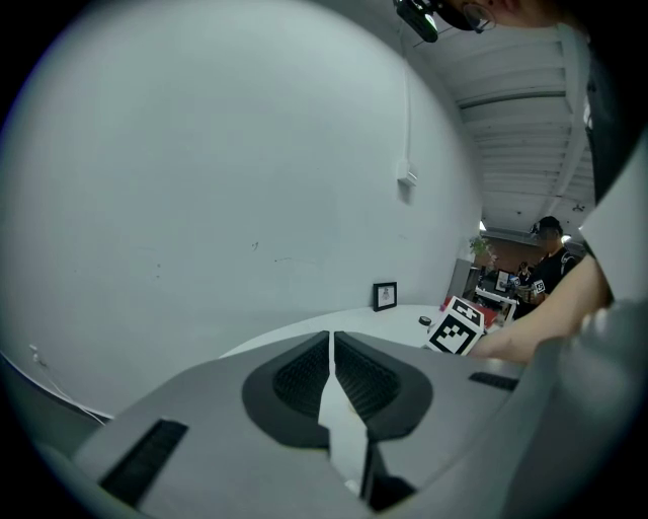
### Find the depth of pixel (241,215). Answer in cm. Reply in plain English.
The camera depth at pixel (241,215) is 33.2 cm.

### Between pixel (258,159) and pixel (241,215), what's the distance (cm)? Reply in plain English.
Taking depth into account, pixel (258,159) and pixel (241,215) are 14.5 cm apart.

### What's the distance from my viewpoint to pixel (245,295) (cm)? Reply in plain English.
Pixel (245,295) is at a depth of 37.3 cm.

